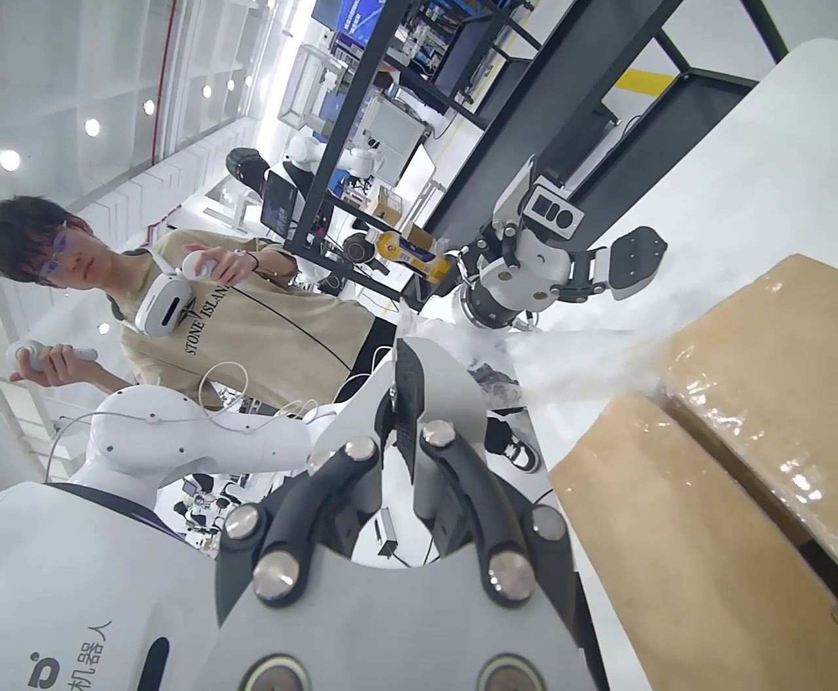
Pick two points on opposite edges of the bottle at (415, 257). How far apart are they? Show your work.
Actual size ≈ 16.8 cm
Edge pixels: (378, 238), (445, 274)
Apparent size = √((445 - 378)² + (274 - 238)²) = 76 px
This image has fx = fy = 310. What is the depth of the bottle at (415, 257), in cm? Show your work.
Depth = focal length · actual size / apparent size = 310 · 16.8 / 76 = 68.5 cm
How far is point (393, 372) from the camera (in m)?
0.117
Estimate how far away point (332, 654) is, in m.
0.046
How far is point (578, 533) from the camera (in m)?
0.236
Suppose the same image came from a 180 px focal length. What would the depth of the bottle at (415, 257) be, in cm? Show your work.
Depth = focal length · actual size / apparent size = 180 · 16.8 / 76 = 39.8 cm
